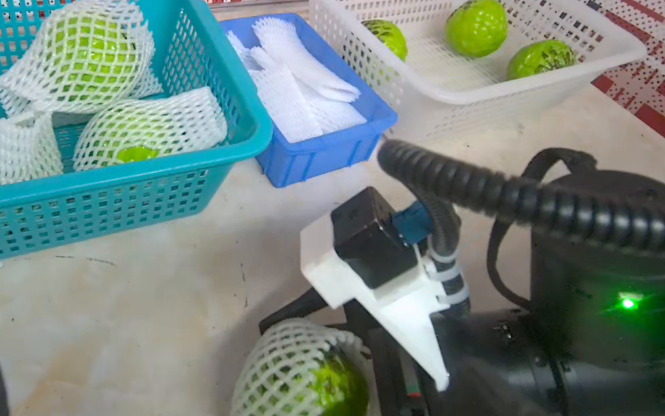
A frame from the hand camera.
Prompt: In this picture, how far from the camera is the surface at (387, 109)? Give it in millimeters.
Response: 465

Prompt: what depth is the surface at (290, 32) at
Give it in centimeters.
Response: 51.8

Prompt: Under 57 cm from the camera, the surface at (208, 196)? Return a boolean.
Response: True

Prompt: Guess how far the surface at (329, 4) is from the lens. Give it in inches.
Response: 18.8

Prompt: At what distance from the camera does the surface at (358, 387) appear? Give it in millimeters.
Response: 285

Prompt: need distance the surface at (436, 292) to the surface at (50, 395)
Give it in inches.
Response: 9.5

